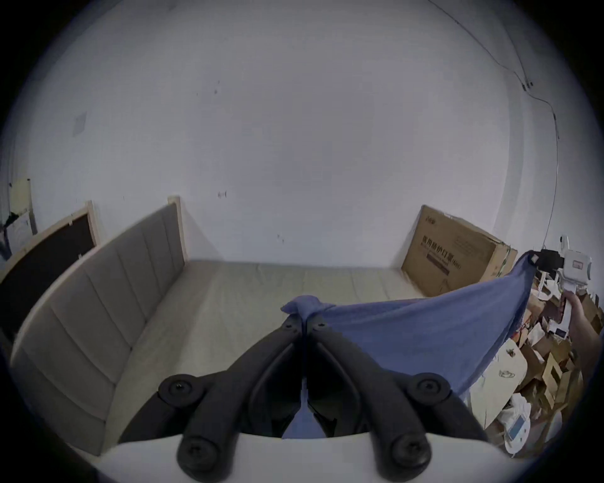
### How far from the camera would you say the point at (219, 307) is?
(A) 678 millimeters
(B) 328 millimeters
(A)

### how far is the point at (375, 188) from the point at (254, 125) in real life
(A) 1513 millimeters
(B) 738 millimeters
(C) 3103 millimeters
(B)

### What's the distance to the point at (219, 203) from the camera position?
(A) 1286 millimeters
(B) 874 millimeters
(B)

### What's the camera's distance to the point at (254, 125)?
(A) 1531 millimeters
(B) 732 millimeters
(B)

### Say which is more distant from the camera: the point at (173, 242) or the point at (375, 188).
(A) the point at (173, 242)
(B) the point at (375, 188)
(B)

